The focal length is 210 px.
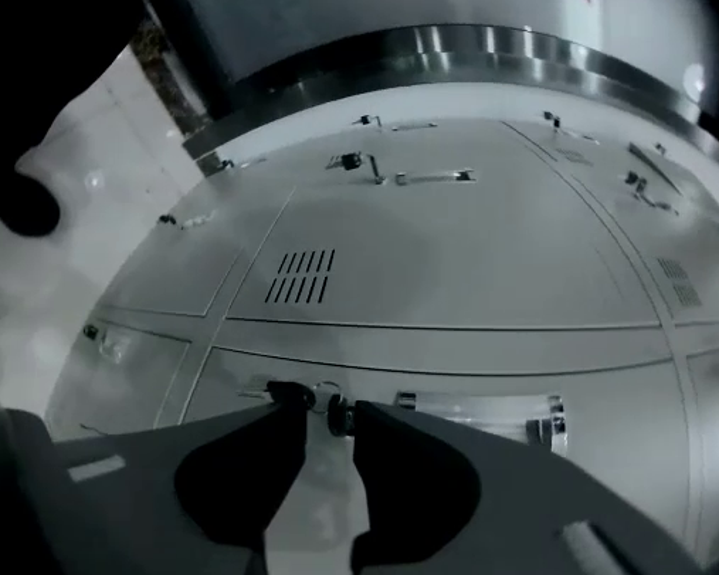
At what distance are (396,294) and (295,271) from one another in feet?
0.337

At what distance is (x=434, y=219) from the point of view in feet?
0.725

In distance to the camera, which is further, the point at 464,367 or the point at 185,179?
the point at 185,179

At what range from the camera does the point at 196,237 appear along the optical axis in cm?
31.9

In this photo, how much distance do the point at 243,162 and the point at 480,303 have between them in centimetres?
76.5

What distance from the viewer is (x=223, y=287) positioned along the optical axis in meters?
0.215

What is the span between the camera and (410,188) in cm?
27.0

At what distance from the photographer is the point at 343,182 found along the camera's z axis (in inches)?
12.41

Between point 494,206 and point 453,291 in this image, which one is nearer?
point 453,291

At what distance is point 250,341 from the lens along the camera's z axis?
16.4 centimetres

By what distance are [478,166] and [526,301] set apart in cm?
23.9

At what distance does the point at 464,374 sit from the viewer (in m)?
0.123

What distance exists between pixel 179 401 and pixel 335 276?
0.183 m

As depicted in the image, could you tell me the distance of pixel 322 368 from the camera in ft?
0.462

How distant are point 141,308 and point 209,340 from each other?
198mm

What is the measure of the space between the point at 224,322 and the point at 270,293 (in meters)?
0.055

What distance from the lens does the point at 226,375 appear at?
0.146m

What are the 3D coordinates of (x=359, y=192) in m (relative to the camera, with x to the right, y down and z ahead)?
(0.002, -0.131, 0.285)

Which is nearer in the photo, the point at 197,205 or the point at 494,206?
the point at 494,206

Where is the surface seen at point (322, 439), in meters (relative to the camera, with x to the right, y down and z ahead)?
(-0.021, 0.093, 0.111)

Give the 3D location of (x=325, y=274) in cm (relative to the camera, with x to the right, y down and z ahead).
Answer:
(-3.2, -1.2, 19.8)

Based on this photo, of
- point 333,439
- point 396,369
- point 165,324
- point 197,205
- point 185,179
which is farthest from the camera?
point 185,179

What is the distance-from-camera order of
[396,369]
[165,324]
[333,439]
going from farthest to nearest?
[165,324], [396,369], [333,439]
